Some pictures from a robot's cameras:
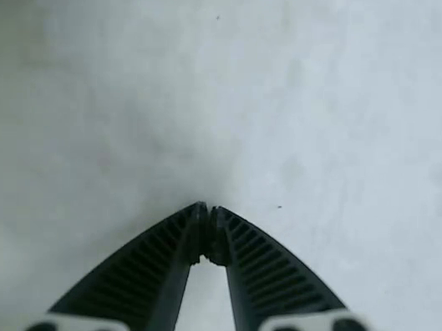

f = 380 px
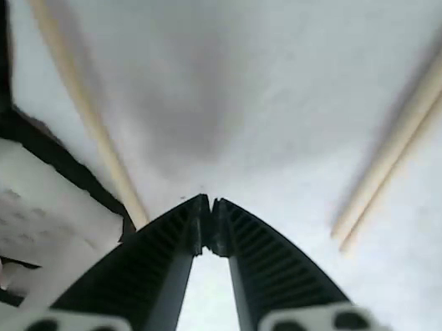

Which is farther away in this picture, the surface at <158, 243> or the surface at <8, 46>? surface at <8, 46>
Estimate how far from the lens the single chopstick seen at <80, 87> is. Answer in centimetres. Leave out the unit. 13.4
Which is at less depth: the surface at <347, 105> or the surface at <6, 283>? surface at <347, 105>
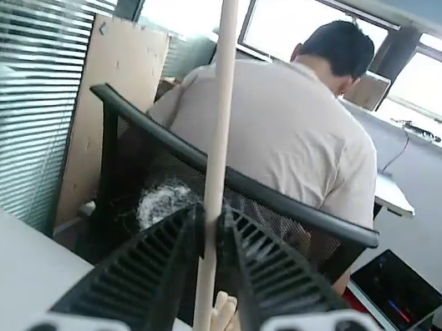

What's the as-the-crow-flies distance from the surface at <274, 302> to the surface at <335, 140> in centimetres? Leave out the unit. 66.1
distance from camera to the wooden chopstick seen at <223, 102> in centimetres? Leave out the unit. 13.4
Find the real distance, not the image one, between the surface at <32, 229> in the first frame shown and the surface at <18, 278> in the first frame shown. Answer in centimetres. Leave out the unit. 1.8
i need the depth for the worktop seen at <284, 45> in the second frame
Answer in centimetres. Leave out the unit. 11.6
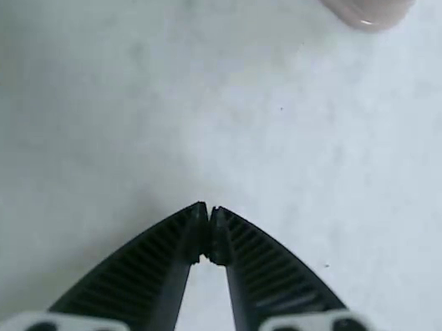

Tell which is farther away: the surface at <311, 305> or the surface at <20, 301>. surface at <20, 301>
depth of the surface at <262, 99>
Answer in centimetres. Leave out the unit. 16.2
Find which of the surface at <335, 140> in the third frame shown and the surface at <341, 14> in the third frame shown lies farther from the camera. surface at <341, 14> in the third frame shown
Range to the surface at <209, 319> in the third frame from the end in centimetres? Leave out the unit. 19.6
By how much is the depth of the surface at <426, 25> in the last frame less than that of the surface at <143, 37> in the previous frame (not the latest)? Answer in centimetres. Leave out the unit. 104.7
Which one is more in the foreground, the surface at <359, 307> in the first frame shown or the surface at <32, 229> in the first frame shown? surface at <32, 229> in the first frame shown
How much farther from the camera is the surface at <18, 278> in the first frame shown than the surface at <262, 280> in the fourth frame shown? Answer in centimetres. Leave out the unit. 3.2
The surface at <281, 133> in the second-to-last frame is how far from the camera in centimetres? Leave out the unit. 69.9
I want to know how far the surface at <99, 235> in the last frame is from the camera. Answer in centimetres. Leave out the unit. 14.6
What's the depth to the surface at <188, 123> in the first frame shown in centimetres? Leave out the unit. 12.6
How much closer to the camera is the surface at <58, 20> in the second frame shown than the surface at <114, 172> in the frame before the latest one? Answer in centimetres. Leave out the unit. 62.1
